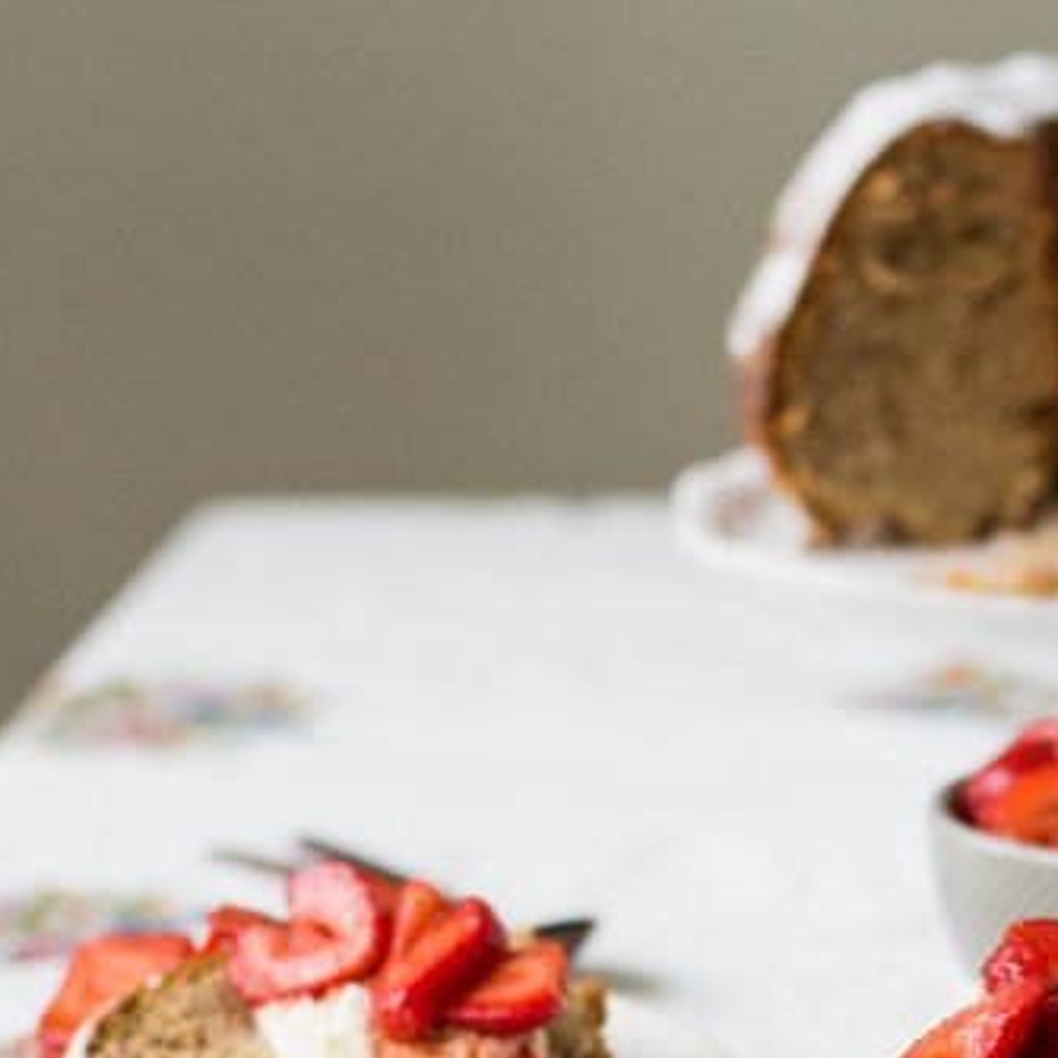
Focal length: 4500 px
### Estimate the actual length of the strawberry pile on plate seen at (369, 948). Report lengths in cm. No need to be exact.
10 cm

